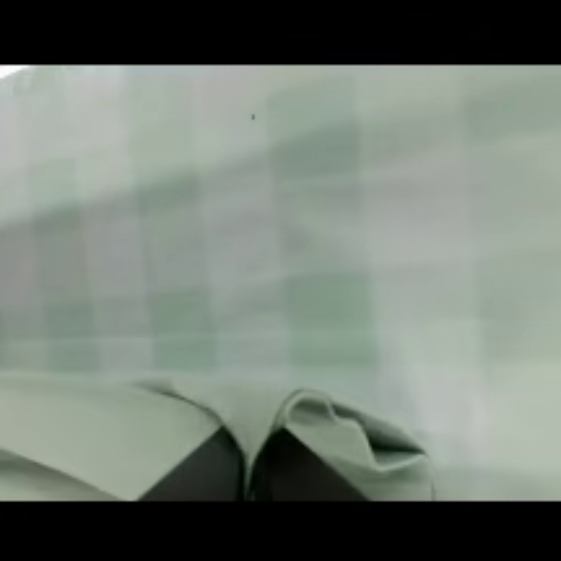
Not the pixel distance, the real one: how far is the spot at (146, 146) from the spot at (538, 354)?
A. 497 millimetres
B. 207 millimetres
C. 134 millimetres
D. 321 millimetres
B.
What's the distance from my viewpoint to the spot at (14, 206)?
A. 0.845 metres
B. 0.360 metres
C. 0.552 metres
B.
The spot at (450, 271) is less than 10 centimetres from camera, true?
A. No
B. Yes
A.
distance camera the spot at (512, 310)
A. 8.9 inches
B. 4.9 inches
A.
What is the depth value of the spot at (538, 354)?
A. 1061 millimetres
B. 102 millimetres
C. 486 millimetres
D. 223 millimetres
D.
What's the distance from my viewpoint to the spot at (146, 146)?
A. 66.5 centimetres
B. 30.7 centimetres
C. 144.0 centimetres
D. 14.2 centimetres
B.
